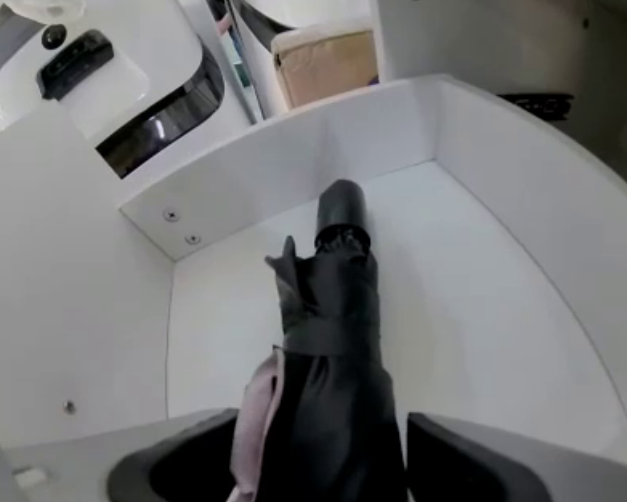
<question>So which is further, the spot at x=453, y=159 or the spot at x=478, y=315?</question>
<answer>the spot at x=453, y=159</answer>
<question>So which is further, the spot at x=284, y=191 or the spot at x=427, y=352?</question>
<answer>the spot at x=284, y=191</answer>
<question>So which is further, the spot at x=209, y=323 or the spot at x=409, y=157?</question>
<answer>the spot at x=409, y=157</answer>
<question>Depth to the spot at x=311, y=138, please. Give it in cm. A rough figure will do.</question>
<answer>roughly 19 centimeters</answer>
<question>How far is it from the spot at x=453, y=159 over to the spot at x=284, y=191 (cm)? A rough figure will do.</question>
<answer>roughly 15 centimeters</answer>
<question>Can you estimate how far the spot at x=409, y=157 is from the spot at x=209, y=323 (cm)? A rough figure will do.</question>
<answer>roughly 23 centimeters</answer>
